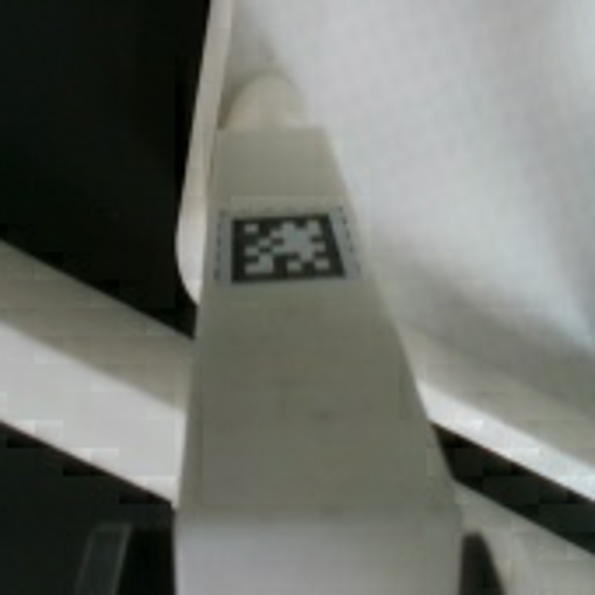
is the point at (x=110, y=152) nearer to camera compared to the point at (x=103, y=481)
Answer in JSON. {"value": true}
How far does the point at (x=183, y=5) lie from the point of view of this shot in centimetres? Answer in JSON. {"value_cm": 17.7}
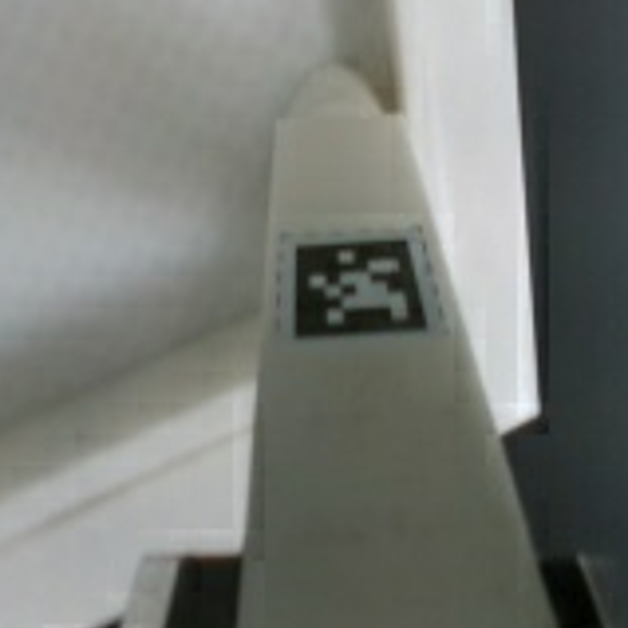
How far does the point at (x=5, y=282) lie from the point of view of this shot in centimetres? Answer in JSON. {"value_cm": 18.6}
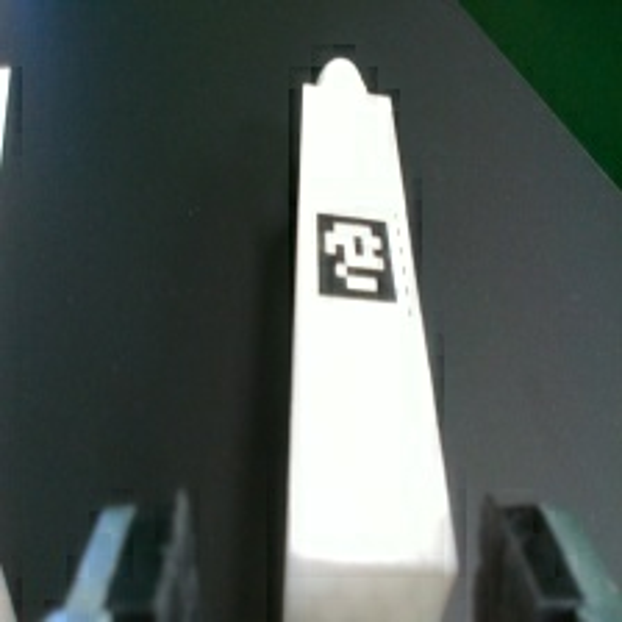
How far does the point at (x=465, y=578) lie from the point of view of this shot in centimetres? Answer in JSON. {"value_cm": 11.2}
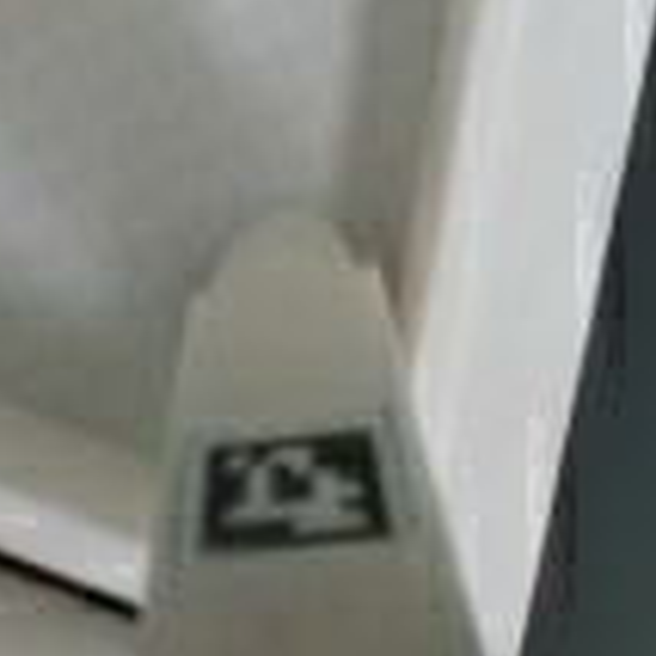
How far does the point at (x=27, y=370) lie from the point of view of this shot in centimetres? Answer in JSON. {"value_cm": 18.8}
